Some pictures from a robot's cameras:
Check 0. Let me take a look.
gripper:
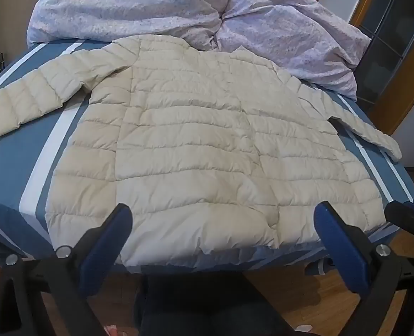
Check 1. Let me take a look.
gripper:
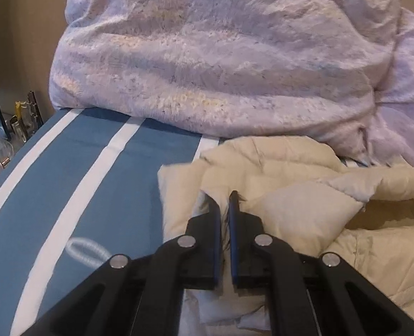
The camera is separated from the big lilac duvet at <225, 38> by 27.2 centimetres.
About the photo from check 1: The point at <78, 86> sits 30.8 centimetres from the camera.
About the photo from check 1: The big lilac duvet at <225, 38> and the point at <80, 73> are 24.5 centimetres apart.
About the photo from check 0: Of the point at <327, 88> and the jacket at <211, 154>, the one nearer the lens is the jacket at <211, 154>.
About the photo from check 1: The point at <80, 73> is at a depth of 29.9 centimetres.
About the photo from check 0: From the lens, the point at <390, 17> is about 78.6 centimetres away.
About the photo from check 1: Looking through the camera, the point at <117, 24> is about 26.7 centimetres away.
